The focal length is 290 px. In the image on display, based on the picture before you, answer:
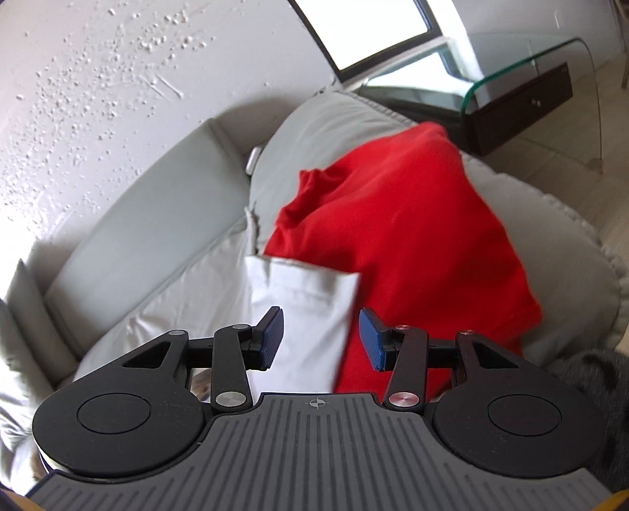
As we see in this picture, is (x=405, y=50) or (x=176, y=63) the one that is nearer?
(x=176, y=63)

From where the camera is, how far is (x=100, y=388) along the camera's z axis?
0.05 m

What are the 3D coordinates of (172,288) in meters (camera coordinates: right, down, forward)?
(-0.325, 0.081, 0.573)

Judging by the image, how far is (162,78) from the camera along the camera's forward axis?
1.919 ft

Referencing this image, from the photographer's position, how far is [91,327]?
27.81 inches

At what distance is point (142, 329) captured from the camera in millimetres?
523

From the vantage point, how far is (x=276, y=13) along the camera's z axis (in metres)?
0.57

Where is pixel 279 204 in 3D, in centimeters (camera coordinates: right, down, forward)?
(-6.5, -7.1, 43.4)

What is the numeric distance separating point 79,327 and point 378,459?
1.08 m

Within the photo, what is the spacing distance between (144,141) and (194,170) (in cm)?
22.4

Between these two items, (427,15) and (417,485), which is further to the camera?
(427,15)

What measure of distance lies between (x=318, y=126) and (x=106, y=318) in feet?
2.64

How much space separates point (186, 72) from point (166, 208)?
0.36 meters

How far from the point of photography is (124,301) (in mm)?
686

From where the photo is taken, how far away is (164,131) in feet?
2.17

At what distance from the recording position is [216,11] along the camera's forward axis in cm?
52.5

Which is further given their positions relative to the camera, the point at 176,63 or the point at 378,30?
the point at 378,30
